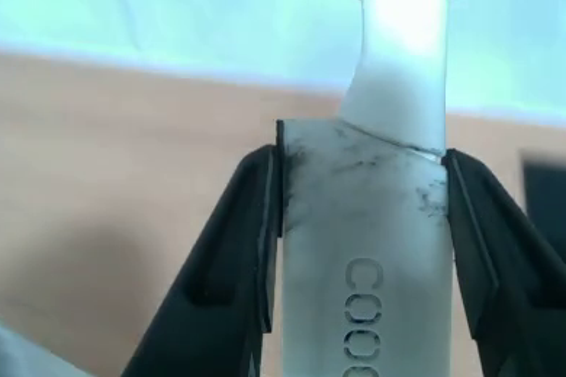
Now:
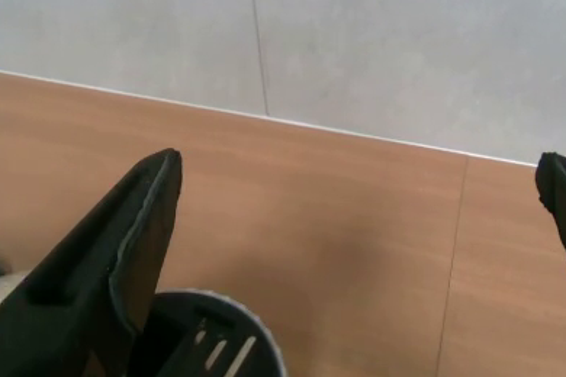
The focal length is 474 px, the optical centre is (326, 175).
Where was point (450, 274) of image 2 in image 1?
hidden
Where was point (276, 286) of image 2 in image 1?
[133, 278]
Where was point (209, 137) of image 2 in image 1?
[72, 102]
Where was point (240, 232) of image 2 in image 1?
[97, 216]
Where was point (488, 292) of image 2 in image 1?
hidden
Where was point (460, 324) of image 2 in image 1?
hidden
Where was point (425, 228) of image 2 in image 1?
hidden
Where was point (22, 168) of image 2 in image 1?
out of view
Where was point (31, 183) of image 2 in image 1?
out of view
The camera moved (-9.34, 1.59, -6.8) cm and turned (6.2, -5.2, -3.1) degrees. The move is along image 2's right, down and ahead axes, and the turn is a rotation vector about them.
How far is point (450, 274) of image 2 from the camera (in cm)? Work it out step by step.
Match in image 1: hidden, so can't triangulate
Estimated depth ≈ 52.0 cm
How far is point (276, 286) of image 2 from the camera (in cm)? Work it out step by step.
Match in image 1: (133, 278)
Lens distortion: small
Corrected for the turn = (133, 278) rotated by (-6.2, 5.2, 3.1) degrees = (170, 319)
Disparity in x = 170 − 276 = -106 px
Pixels from centre = 170 − 326 = -156 px
Depth = (focal length × move right − pixels from centre × move ahead) ÷ disparity = (474 × (-9.34) − (-156) × (-6.8)) ÷ (-106) = (-4427.16 − 1060.8) ÷ (-106) = -5487.96 ÷ (-106) = 51.8 cm
